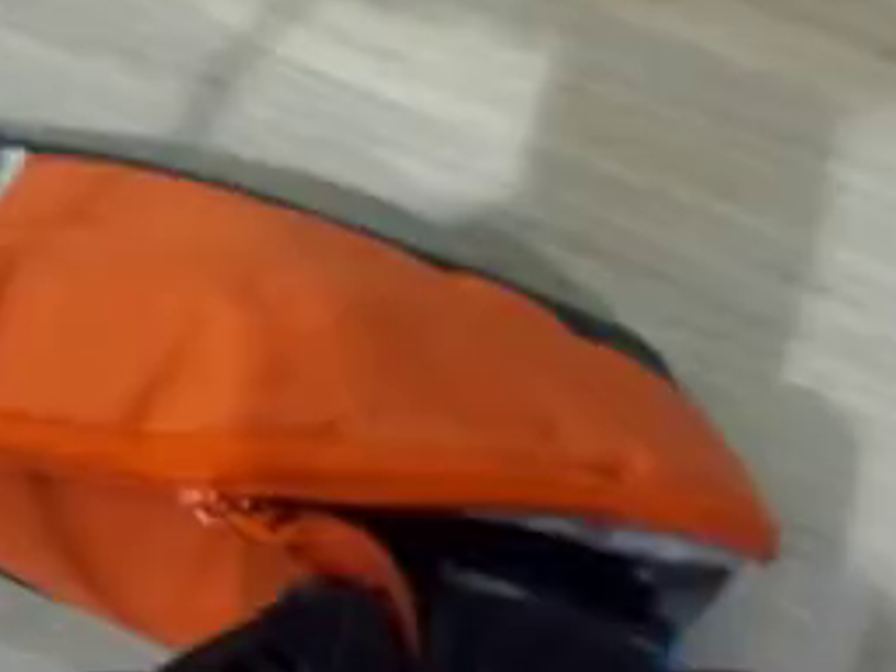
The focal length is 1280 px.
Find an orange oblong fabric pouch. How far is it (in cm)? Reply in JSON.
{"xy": [127, 369], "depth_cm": 20.7}
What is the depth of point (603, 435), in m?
0.204
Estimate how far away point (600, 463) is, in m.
0.201
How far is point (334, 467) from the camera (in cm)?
19.7
